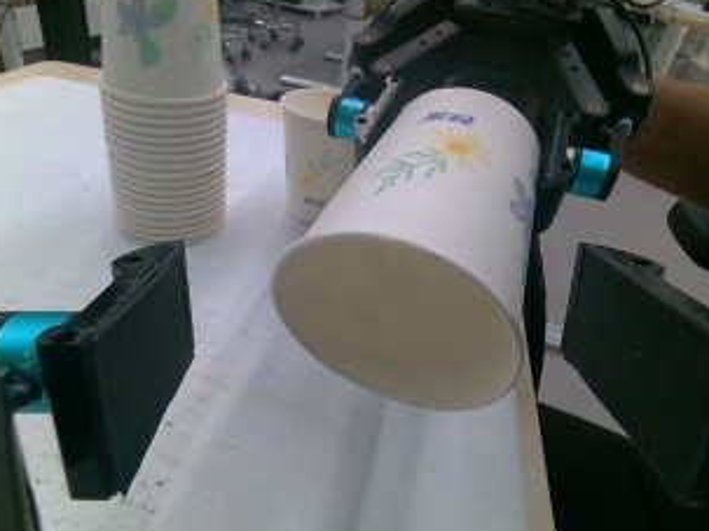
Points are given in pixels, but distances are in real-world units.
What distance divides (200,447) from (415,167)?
15.0 cm

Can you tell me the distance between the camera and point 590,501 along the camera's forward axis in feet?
1.102

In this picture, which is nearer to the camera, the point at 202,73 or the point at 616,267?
the point at 616,267

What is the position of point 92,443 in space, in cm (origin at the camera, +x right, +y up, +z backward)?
(-3.7, -2.5, -6.9)

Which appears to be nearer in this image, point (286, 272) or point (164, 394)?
point (164, 394)

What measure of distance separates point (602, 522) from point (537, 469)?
5.86 inches

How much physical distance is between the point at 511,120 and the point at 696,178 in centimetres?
23.3

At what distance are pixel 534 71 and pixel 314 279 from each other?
0.144 metres

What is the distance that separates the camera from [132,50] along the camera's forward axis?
25.6cm

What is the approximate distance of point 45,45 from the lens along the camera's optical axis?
1.227 m

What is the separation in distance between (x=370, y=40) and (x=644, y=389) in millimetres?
172

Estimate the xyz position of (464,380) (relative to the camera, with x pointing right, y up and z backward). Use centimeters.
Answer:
(2.7, -2.8, -12.7)

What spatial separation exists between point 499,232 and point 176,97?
0.215 meters

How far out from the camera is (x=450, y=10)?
21.5 cm

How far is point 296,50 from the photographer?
346.4 cm

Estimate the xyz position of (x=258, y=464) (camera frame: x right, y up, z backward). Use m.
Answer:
(-0.040, -0.082, -0.206)

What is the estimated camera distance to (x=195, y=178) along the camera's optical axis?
30.1 centimetres

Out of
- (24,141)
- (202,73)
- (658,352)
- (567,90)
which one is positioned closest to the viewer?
(658,352)

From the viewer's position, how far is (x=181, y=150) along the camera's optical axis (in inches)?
11.29

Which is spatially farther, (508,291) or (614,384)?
(508,291)

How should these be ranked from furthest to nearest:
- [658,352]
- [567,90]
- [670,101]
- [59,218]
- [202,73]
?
[59,218] → [670,101] → [202,73] → [567,90] → [658,352]

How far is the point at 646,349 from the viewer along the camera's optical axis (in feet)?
0.269

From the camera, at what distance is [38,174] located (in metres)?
0.371
